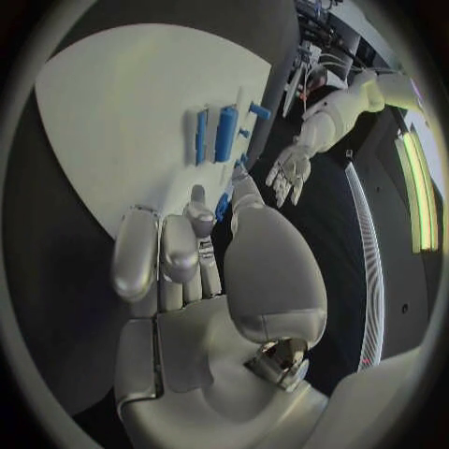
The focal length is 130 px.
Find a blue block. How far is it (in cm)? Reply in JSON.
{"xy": [228, 116], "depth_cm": 12.9}
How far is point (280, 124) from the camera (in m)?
1.534
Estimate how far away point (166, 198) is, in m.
0.149
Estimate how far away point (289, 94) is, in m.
0.952
